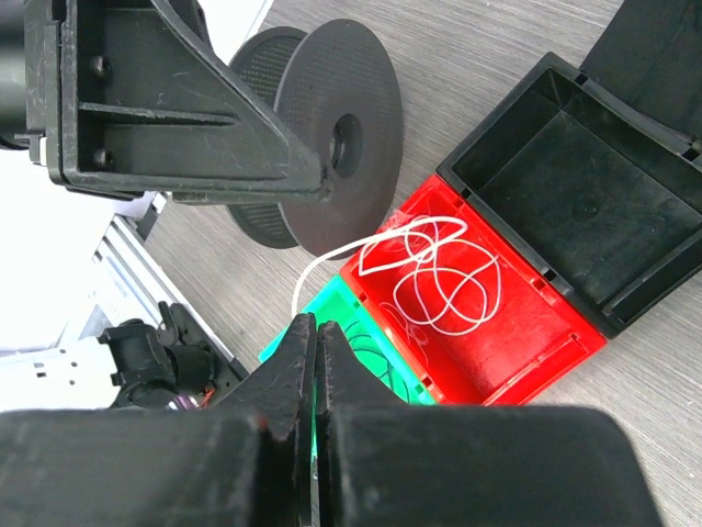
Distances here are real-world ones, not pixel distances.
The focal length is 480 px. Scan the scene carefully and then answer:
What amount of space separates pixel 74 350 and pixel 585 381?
0.461m

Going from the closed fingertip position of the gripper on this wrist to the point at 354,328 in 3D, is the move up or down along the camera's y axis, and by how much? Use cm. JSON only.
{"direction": "down", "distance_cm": 3.8}

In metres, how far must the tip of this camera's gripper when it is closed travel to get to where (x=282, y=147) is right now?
0.062

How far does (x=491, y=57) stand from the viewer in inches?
18.22

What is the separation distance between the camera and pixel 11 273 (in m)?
0.677

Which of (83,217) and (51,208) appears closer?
(51,208)

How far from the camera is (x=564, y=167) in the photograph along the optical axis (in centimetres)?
41.7

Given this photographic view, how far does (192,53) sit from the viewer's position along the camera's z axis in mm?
157

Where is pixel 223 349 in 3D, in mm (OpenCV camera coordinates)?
(-163, 110, 596)

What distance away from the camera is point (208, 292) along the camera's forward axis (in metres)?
0.621

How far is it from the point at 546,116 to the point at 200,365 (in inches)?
17.79

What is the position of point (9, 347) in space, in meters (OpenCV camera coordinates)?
(-0.563, 0.138, 0.745)

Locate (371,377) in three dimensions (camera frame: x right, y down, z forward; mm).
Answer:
(4, 23, 95)

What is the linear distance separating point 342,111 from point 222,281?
0.309 m

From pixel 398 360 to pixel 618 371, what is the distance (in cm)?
17.2

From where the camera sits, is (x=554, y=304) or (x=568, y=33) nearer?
(x=554, y=304)

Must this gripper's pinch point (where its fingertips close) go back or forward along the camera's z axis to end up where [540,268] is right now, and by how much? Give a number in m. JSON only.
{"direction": "forward", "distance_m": 0.195}

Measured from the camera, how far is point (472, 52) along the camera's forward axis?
474 mm

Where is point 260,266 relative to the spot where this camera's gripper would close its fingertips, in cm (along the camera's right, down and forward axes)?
(-10.1, -1.6, 43.1)

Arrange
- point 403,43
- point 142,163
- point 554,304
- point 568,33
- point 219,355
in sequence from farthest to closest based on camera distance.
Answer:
point 219,355, point 403,43, point 568,33, point 554,304, point 142,163

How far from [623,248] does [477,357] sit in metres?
0.148

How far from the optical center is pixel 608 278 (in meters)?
0.391

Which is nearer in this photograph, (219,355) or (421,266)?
(421,266)

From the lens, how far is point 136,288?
694 mm

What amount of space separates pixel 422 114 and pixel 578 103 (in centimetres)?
15.7

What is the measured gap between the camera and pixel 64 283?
751 mm

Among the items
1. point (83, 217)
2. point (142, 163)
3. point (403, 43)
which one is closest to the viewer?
point (142, 163)
